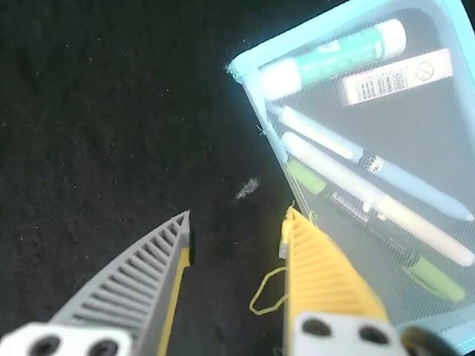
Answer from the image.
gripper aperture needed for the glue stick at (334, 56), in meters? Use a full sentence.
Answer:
To grasp the glue stick at (334, 56), the gripper must open about 0.018 m.
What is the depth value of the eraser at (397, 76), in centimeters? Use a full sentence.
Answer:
In camera coordinates, the eraser at (397, 76) has a depth of 19.2 cm.
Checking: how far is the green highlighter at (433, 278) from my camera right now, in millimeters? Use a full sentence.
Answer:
The z-distance from the camera to the green highlighter at (433, 278) is 203 mm.
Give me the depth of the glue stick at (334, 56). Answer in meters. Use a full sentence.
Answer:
The glue stick at (334, 56) appears at a camera distance of 0.191 m.
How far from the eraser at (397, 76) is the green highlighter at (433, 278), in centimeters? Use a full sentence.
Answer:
Measured in 3D, the distance from the green highlighter at (433, 278) to the eraser at (397, 76) is 12.2 cm.
